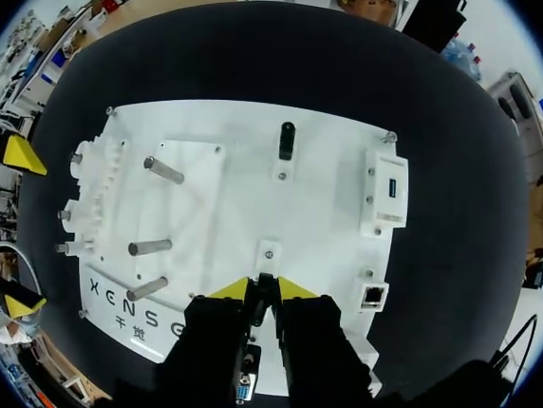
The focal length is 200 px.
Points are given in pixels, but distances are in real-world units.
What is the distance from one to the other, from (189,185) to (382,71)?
8.83 inches

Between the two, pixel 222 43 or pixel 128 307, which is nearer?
pixel 128 307

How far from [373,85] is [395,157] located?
0.10 meters

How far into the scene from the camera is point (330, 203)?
0.453 ft

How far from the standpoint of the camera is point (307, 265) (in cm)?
13.4

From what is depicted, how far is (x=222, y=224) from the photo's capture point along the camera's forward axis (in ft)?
0.46

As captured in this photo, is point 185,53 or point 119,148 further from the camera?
point 185,53

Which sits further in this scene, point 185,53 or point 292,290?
point 185,53

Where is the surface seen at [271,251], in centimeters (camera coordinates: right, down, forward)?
(0.0, 3.2, 13.5)

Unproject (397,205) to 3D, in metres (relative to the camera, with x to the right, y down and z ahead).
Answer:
(0.084, 0.001, 0.116)

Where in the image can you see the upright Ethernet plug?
(263, 291)

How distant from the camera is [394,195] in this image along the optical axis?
11.7 cm

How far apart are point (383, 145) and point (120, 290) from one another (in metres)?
0.27

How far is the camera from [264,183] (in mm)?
141

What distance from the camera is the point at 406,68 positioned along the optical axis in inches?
6.31

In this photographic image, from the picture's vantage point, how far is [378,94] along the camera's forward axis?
6.13 inches

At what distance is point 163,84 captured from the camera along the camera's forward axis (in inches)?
6.45

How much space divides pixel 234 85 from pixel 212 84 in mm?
23
